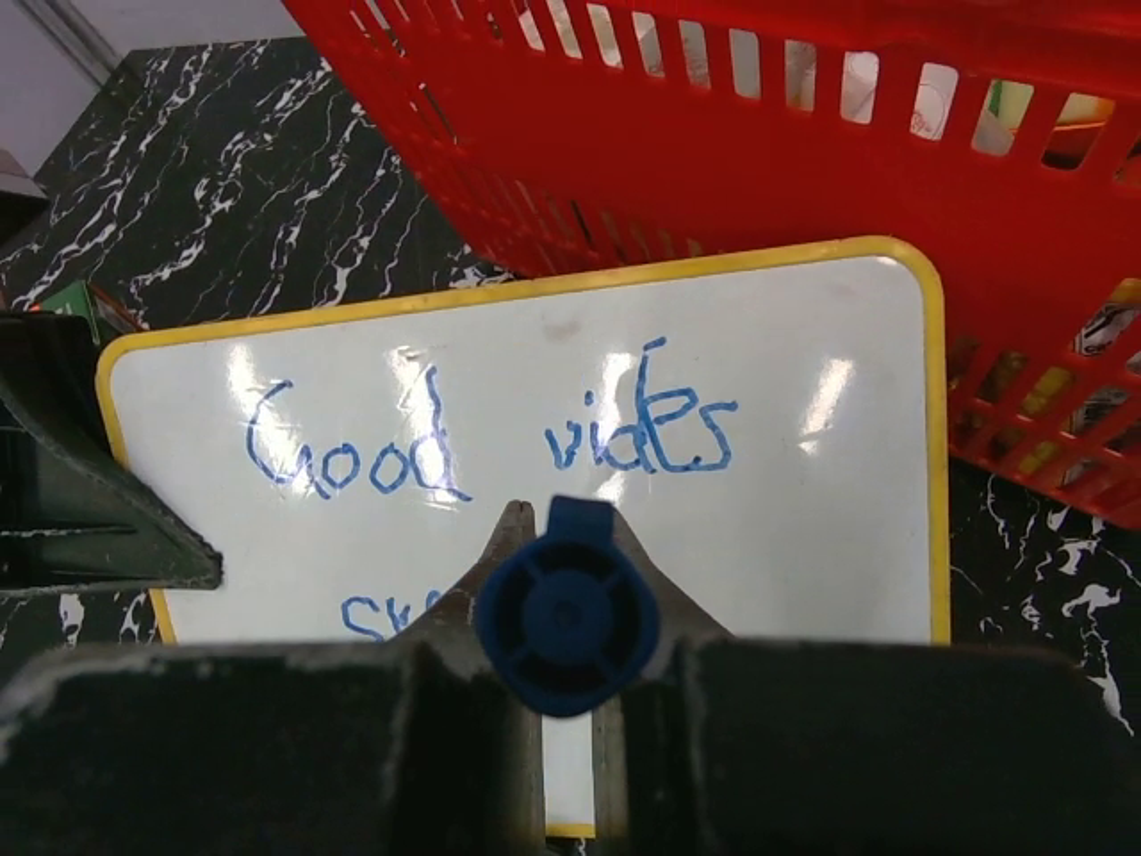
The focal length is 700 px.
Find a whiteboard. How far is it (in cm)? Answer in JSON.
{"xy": [746, 400], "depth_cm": 22.2}
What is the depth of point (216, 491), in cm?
26.6
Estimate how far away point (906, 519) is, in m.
0.221
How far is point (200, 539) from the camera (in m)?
0.270
